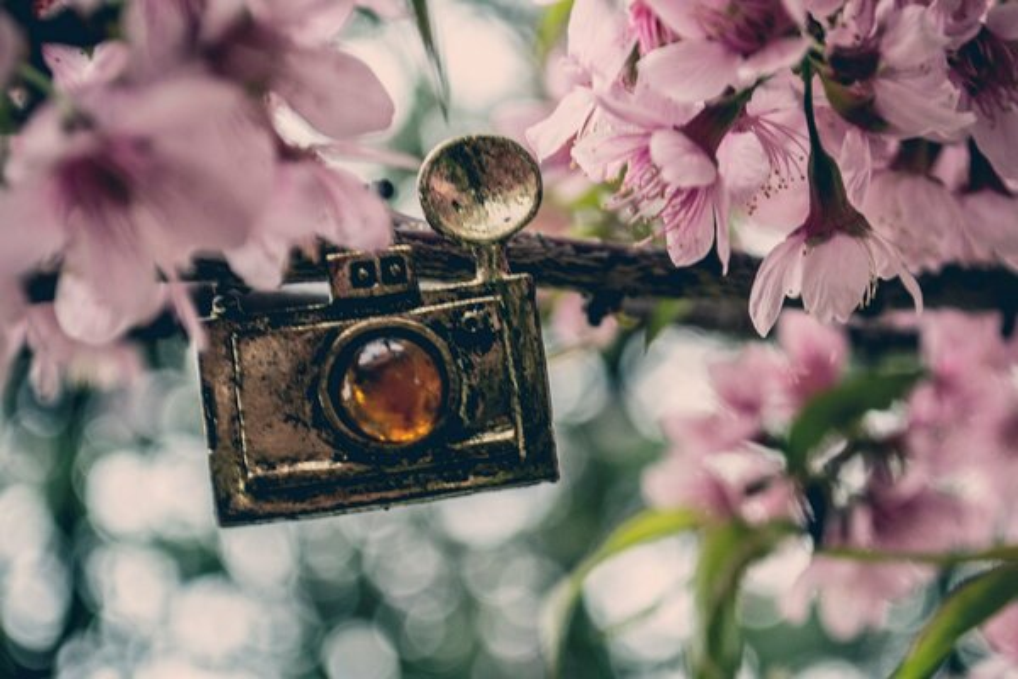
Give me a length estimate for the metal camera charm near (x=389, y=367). 4.8 centimetres or so.
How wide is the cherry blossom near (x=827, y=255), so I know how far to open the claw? It measures about 1.6 centimetres.
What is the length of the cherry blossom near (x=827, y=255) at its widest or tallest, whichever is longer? Somewhere around 2.7 centimetres.
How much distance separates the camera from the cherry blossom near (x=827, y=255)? The camera is 25.7 centimetres from the cherry blossom near (x=827, y=255).
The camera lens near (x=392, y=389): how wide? That'd be about 1.2 centimetres.
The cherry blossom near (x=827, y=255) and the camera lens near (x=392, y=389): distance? Around 5.1 centimetres.
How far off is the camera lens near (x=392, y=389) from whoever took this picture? It's roughly 24.6 centimetres from the lens.
